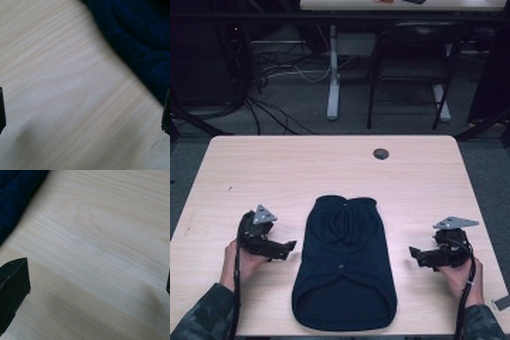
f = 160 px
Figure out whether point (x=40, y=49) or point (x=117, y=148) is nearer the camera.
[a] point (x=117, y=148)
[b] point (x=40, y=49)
a
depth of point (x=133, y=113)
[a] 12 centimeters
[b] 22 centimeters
a
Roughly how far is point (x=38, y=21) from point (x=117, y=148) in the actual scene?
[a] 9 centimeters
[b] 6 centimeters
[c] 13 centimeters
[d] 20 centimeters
c
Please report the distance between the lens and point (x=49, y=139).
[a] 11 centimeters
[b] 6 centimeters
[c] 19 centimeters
a
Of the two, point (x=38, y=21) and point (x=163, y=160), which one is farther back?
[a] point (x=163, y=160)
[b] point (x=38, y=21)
b
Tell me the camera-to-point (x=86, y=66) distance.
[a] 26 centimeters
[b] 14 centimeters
b
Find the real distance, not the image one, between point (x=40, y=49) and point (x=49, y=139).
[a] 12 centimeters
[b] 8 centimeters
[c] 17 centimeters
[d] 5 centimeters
b
